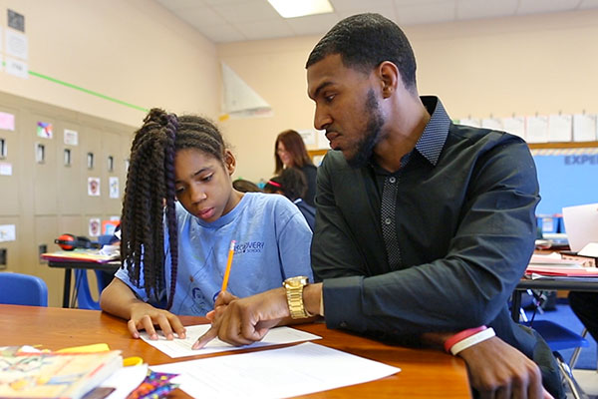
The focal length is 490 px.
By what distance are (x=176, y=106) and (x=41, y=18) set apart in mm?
1739

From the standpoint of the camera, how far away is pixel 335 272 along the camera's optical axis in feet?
3.20

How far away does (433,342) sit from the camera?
775 millimetres

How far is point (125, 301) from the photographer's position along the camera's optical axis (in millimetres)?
1063

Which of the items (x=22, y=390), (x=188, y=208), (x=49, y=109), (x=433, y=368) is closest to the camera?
(x=22, y=390)

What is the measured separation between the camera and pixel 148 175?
114 centimetres

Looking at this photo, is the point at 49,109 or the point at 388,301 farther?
the point at 49,109

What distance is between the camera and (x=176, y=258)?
3.85 ft

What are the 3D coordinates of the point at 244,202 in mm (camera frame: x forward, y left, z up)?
(1324, 146, -9)

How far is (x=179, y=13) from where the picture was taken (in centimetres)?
474

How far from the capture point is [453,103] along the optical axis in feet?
16.1

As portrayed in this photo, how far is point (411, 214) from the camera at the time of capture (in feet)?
3.17

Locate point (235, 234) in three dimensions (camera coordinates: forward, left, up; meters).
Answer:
(1.27, 0.16, -0.09)

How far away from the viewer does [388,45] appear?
97 centimetres

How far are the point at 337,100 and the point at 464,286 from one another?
1.38 feet

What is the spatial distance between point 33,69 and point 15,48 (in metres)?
0.18

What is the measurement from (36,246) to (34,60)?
47.3 inches

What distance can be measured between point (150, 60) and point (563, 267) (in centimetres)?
384

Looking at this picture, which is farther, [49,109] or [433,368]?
[49,109]

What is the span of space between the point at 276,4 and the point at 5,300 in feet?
12.5

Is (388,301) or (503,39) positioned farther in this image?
(503,39)

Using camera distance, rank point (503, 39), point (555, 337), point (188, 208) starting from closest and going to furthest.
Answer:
point (188, 208)
point (555, 337)
point (503, 39)

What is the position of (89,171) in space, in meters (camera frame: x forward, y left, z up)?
(3.68, 1.56, 0.21)
